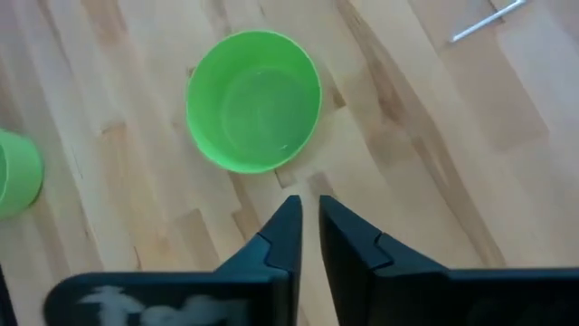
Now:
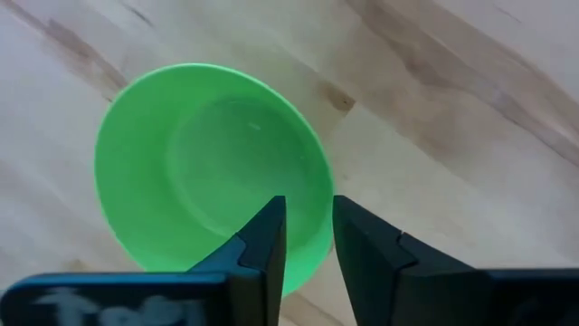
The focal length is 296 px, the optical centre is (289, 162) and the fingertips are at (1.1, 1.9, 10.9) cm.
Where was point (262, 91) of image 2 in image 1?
[305, 73]
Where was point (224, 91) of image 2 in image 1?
[280, 66]
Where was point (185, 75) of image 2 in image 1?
[269, 40]
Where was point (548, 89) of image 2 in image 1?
[440, 143]
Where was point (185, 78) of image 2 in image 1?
[268, 42]
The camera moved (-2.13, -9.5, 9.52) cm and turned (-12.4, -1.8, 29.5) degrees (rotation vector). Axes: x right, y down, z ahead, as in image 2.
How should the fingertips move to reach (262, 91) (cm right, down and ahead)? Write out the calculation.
In image 1: (305, 73)
Lens distortion: small
With the camera's turn undone = (305, 73) rotated by (12.4, 1.8, -29.5) degrees = (248, 2)
Shift in y = 2 - 91 = -89 px
Pixels from centre = 2 - 162 = -160 px
Depth = (focal length · move down - pixels from centre · move ahead) / shift = (296 · (-9.5) - (-160) · 9.52) / (-89) = (-2812 - (-1523.2)) / (-89) = -1288.8 / (-89) = 14.5 cm
Right of the camera = (x - centre x) · depth / focal length = (262 - 289) · 14.5 / 296 = -1.3 cm
Down from the camera = (y - centre y) · depth / focal length = (91 - 162) · 14.5 / 296 = -3.5 cm
From the fingertips = (right, down, depth) - fingertips = (-1.3, -3.5, 14.5) - (1.1, 1.9, 10.9) = (-2.4, -5.4, 3.6) cm
Between the fingers? no
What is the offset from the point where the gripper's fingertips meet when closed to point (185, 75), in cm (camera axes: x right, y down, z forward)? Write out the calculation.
In image 1: (269, 40)
Lens distortion: small
With the camera's turn undone = (269, 40) rotated by (12.4, 1.8, -29.5) degrees = (195, -12)
Shift in y = -12 - 75 = -87 px
Pixels from centre = -12 - 162 = -174 px
Depth = (focal length · move down - pixels from centre · move ahead) / shift = (296 · (-9.5) - (-174) · 9.52) / (-87) = (-2812 - (-1656.48)) / (-87) = -1155.52 / (-87) = 13.3 cm
Right of the camera = (x - centre x) · depth / focal length = (185 - 289) · 13.3 / 296 = -4.7 cm
Down from the camera = (y - centre y) · depth / focal length = (75 - 162) · 13.3 / 296 = -3.9 cm
From the fingertips = (right, down, depth) - fingertips = (-4.7, -3.9, 13.3) - (1.1, 1.9, 10.9) = (-5.8, -5.8, 2.4) cm
Between the fingers? no
